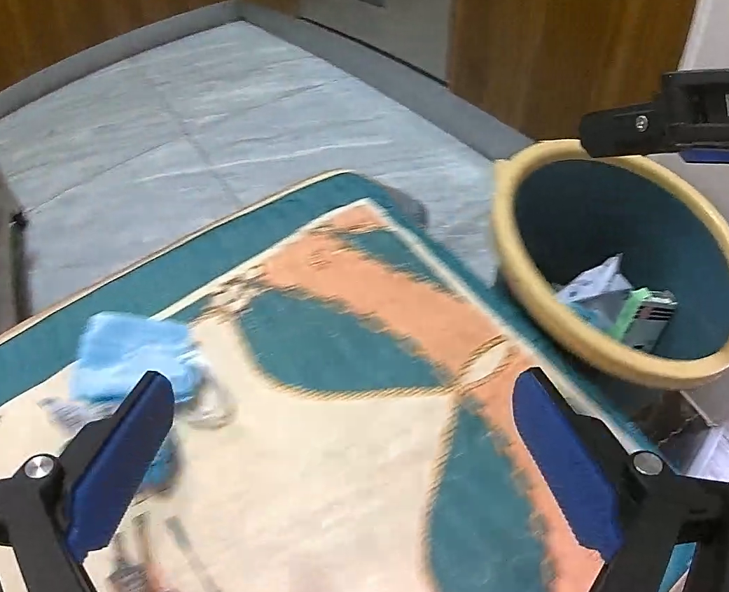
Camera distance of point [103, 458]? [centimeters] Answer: Around 7.1 centimeters.
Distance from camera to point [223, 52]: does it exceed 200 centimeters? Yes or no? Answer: No.
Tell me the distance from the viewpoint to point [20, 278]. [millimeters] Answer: Around 596 millimeters.
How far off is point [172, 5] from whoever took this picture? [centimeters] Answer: Around 115.0 centimeters.
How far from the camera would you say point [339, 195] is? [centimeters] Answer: Around 34.8 centimeters.
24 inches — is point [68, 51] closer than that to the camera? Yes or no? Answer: No.
